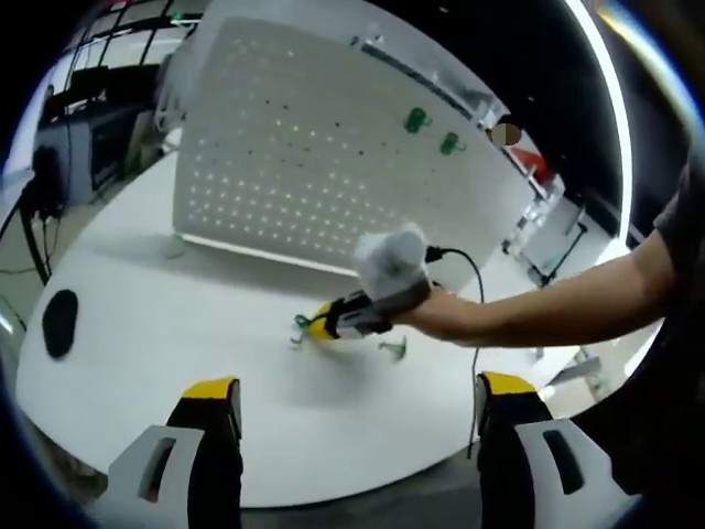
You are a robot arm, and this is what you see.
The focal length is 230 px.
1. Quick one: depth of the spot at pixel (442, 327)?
approximately 8.5 inches
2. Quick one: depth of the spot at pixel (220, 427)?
approximately 2.4 inches
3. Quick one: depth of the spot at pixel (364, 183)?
approximately 14.0 inches
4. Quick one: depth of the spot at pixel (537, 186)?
approximately 120.2 inches
